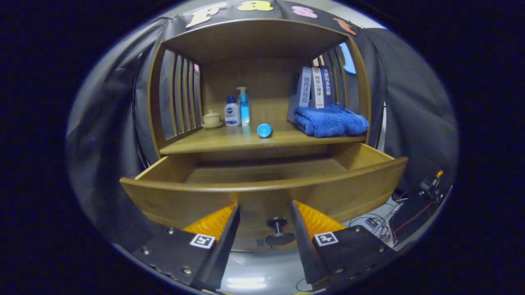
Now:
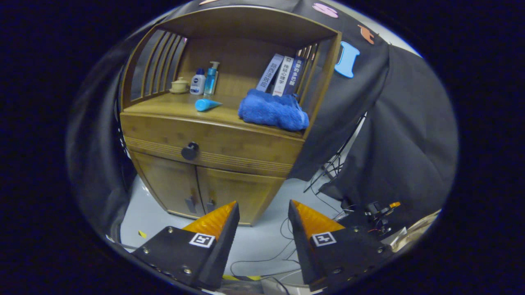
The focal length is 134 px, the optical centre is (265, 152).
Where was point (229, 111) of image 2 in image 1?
[289, 132]
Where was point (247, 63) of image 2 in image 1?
[272, 84]
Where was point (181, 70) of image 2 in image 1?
[206, 102]
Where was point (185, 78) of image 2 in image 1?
[215, 110]
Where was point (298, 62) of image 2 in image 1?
[325, 71]
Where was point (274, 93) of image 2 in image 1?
[317, 107]
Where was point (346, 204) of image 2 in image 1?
[397, 195]
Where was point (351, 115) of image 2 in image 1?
[376, 109]
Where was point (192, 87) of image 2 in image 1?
[227, 119]
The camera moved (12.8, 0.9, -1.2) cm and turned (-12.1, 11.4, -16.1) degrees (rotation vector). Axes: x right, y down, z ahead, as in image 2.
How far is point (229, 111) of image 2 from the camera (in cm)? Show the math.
In image 1: (289, 132)
Lens distortion: too large to triangulate
Estimated depth: about 35.6 cm
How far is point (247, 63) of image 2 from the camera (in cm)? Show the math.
In image 1: (272, 84)
Lens distortion: too large to triangulate
Estimated depth: about 47.6 cm
